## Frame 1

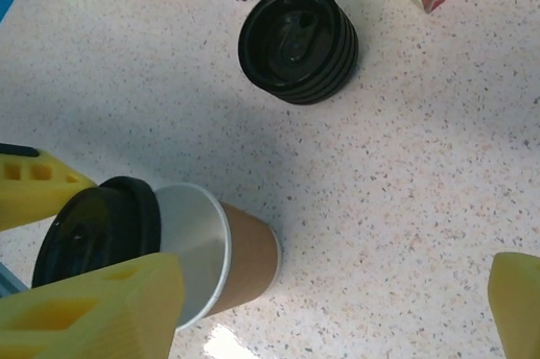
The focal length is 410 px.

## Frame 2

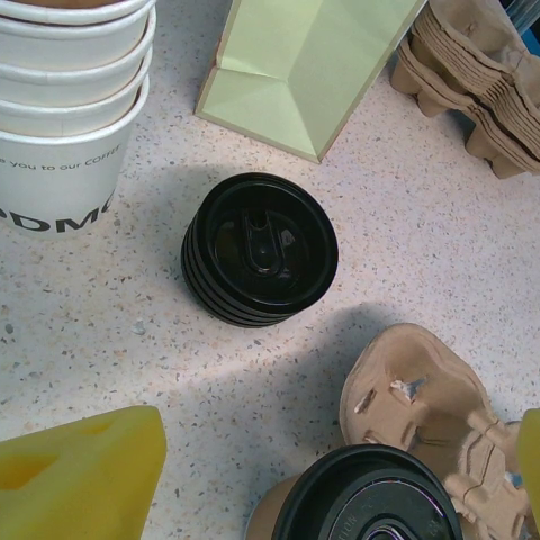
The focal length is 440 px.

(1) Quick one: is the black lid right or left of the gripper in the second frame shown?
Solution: right
